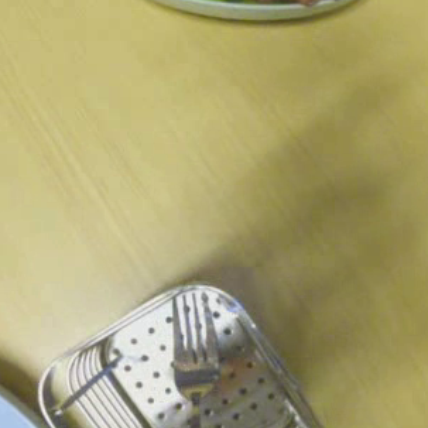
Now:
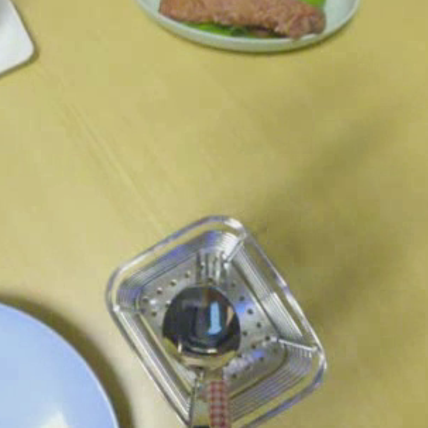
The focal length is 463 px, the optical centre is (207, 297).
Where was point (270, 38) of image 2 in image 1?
[276, 4]
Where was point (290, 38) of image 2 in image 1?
[302, 4]
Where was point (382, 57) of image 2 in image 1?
[407, 27]
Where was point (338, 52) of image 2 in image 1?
[360, 24]
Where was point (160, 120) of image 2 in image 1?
[132, 107]
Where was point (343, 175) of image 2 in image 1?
[364, 175]
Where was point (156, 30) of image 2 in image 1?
out of view
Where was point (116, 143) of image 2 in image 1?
[78, 138]
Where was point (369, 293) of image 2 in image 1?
[393, 325]
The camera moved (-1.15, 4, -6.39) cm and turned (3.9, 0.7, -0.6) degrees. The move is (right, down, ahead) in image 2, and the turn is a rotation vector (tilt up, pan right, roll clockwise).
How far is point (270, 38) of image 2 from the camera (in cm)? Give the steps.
In image 1: (276, 4)
Lens distortion: too large to triangulate
Estimated depth ≈ 31.9 cm
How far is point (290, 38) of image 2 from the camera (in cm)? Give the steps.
In image 1: (302, 4)
Lens distortion: too large to triangulate
Estimated depth ≈ 30.7 cm
